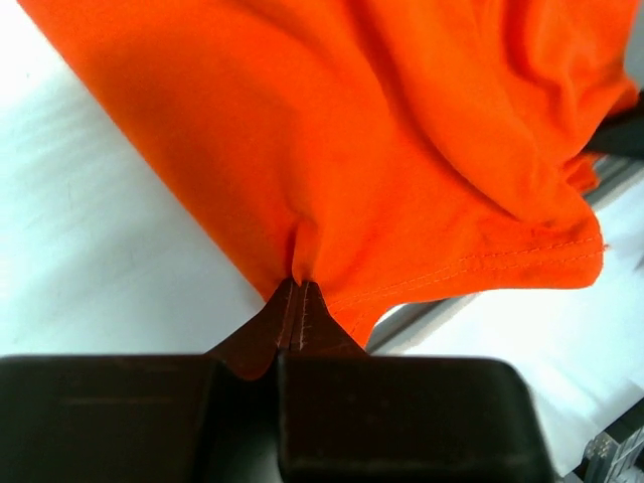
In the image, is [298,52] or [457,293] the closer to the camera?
[298,52]

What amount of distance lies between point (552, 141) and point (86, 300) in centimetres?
18.7

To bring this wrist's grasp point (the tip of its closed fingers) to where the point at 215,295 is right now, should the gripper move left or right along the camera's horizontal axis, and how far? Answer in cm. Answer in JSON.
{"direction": "left", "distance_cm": 3.0}

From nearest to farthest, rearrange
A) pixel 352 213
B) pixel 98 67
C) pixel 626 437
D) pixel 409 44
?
1. pixel 98 67
2. pixel 409 44
3. pixel 352 213
4. pixel 626 437

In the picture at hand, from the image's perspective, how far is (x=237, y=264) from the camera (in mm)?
137

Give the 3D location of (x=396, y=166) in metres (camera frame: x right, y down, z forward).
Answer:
(0.031, -0.029, 0.148)

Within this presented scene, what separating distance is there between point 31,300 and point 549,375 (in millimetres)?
388

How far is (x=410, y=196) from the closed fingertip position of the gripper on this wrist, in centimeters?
5.6

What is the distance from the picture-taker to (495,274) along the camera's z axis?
0.629ft

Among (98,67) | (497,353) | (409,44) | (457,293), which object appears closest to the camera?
(98,67)

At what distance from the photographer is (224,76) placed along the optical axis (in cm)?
10.5

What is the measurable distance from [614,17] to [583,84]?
25mm

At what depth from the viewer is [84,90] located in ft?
0.309

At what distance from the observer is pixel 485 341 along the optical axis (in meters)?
0.255

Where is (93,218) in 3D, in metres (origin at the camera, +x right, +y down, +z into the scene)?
(-0.063, -0.007, 0.111)

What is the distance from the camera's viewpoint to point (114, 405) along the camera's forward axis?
0.032 metres

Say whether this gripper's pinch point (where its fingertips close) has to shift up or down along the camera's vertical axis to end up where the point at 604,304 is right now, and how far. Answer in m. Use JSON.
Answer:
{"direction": "down", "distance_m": 0.031}

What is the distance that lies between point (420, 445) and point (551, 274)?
204 mm

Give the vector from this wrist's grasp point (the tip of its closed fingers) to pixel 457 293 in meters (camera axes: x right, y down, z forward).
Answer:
(0.075, 0.007, 0.042)

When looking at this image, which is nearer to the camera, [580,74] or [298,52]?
[298,52]

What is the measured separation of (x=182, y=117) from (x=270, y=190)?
0.115 feet

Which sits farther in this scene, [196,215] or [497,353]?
[497,353]

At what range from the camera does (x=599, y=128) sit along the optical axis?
0.170 meters

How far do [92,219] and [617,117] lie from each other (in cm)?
20.6

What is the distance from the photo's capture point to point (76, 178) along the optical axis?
4.08 inches

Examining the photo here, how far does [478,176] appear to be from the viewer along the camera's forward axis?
15.3 centimetres

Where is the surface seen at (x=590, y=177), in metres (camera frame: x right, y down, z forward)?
(0.135, -0.033, 0.191)
